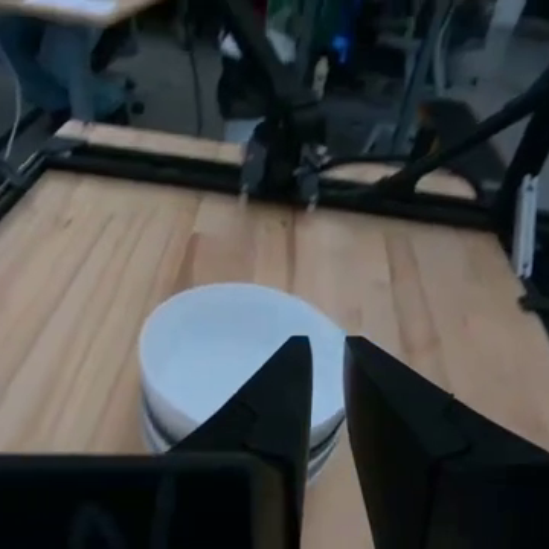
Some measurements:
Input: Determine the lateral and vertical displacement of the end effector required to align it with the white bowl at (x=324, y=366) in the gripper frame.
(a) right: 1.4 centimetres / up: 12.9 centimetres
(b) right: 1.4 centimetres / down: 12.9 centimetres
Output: (b) right: 1.4 centimetres / down: 12.9 centimetres
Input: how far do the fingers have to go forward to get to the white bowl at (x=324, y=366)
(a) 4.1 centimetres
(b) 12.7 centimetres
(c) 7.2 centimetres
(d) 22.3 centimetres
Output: (d) 22.3 centimetres
